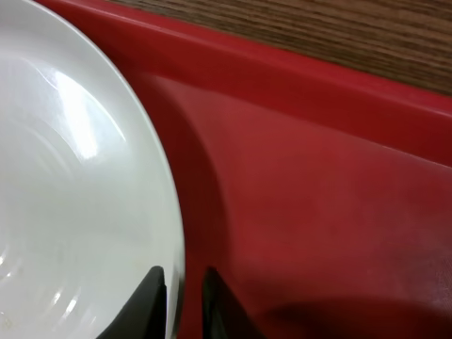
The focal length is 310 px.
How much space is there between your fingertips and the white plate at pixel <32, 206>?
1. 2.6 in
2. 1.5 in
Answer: 1
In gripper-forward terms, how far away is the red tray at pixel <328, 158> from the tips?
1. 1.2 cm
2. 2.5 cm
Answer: 2
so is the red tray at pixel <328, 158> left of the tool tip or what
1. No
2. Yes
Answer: 1
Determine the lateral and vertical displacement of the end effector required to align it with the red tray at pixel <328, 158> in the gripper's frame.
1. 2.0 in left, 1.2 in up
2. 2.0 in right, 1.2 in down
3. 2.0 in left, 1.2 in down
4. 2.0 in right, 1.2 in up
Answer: 4
